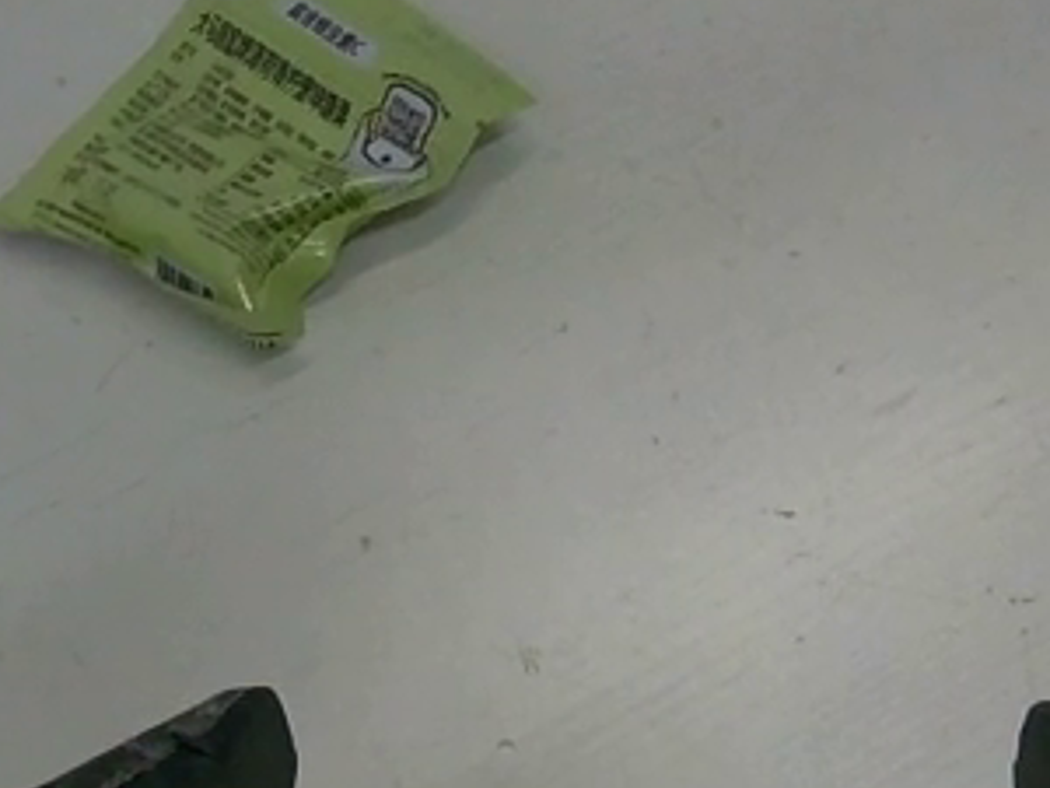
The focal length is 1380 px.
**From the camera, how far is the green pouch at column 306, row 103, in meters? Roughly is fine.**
0.32 m

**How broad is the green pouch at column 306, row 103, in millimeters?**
89 mm

